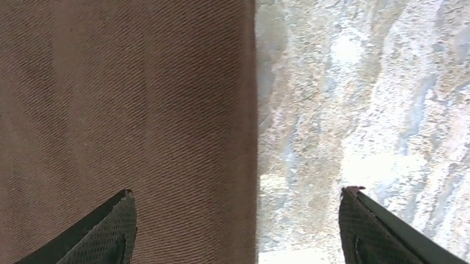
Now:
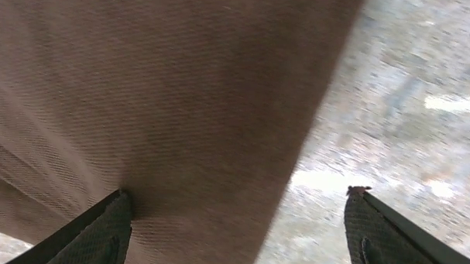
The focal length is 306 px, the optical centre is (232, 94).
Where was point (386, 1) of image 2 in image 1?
[284, 230]
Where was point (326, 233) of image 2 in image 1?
out of view
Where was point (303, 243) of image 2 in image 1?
out of view
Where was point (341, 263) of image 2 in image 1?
out of view
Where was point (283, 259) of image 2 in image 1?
out of view
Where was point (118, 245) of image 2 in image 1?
on the gripper
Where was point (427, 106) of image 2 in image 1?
out of view
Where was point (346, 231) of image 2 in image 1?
on the gripper
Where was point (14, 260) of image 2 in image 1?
on the gripper
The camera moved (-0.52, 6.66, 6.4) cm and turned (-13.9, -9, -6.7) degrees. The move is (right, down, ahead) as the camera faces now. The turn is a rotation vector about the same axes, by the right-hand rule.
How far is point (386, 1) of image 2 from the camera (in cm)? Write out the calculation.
Same point in image 1: (284, 230)
Lens distortion: small
Without the rotation = (284, 230) rotated by (13.9, 9, 6.7) degrees = (318, 159)
Parallax in y = 159 − 1 = 158 px
Pixels from centre = 159 − 94 = 65 px
Depth = (focal length × move down − pixels from centre × move ahead) / parallax = (306 × 6.66 − 65 × 6.4) / 158 = (2037.96 − 416) / 158 = 1621.96 / 158 = 10.3 cm
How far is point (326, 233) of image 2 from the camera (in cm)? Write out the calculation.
Same point in image 1: out of view, so can't triangulate
Depth by eye ≈ 13.4 cm
